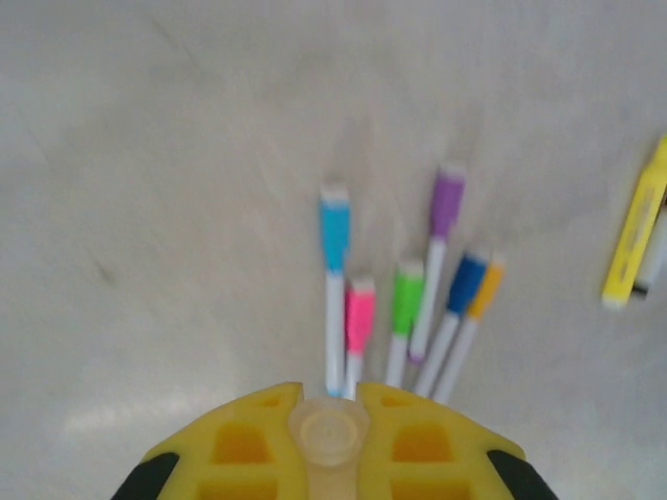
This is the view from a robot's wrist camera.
**What distance is the pale cap at pixel (330, 435) from the camera at? Measure in centimetres. Use a full sentence.**
The camera sees the pale cap at pixel (330, 435) at a depth of 6.7 cm.

**Not the pixel distance, the real one: how far is the pale cap at pixel (330, 435) from the surface at (477, 243)? Measure in centimetres. Use a full sentence.**
Between the pale cap at pixel (330, 435) and the surface at (477, 243), the distance is 20.1 cm.

**Compare the surface at (157, 367) with the surface at (592, 134): which one is closer to the camera? Use a full sentence.**
Of the surface at (157, 367) and the surface at (592, 134), the one in front from the camera's view is the surface at (157, 367).

**Distance of the surface at (408, 347) relative to the surface at (211, 128)? Measure in centimetres. Use a full sentence.**
The real-world distance between the surface at (211, 128) and the surface at (408, 347) is approximately 15.8 cm.

**Give the 3D distance separating the surface at (490, 230) and the surface at (157, 367). Measure in centimetres. Use a full sentence.**
The distance of the surface at (490, 230) from the surface at (157, 367) is about 19.7 cm.

**Range to the surface at (19, 240)? Measure in centimetres. Use a full sentence.**
From the viewpoint of this photo, the surface at (19, 240) is 15.8 cm away.

